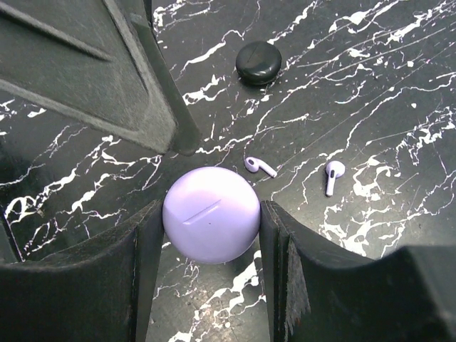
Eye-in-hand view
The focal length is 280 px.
the black puck aperture needed ... 4.8 cm
width across the charging case ... 4.7 cm
the black puck distance from viewpoint ... 29.1 cm
